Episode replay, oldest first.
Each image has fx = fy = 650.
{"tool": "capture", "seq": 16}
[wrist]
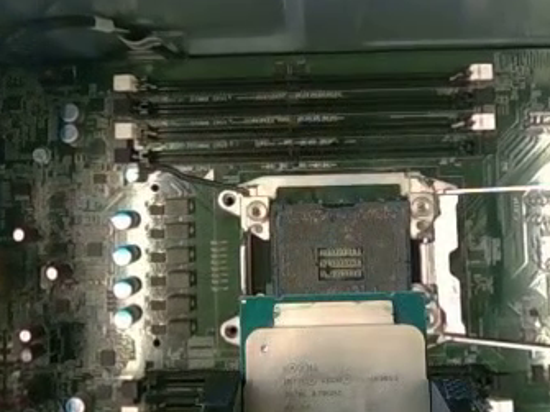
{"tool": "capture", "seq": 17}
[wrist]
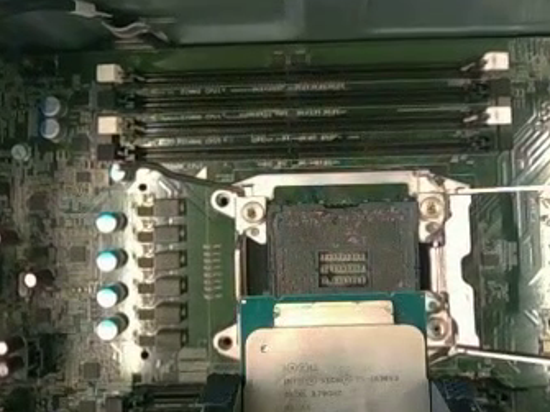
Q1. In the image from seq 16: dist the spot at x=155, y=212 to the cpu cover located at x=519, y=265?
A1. approx 15.7 cm

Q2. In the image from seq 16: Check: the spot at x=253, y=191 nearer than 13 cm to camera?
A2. nope

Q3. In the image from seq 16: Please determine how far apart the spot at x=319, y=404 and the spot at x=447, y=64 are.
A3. Looks like 17.2 cm.

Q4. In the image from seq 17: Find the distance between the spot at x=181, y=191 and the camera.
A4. I'd estimate 26.2 cm.

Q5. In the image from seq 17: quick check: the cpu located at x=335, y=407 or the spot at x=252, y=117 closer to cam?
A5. Should be the cpu located at x=335, y=407.

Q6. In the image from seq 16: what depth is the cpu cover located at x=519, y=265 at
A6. Roughly 27.7 cm from the viewpoint.

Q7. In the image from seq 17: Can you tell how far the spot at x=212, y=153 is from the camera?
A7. 26.0 cm from the camera.

